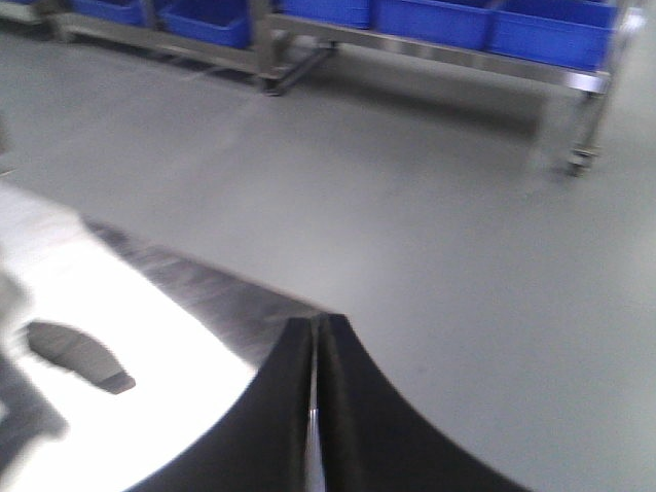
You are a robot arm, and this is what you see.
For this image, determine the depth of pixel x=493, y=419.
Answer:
1.20 m
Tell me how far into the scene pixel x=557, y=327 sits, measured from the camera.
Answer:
1.42 m
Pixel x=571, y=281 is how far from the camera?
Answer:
1.56 m
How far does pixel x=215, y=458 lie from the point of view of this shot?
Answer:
0.07 m
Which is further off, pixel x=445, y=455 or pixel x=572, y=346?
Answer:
pixel x=572, y=346
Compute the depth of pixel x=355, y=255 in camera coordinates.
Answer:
1.60 m
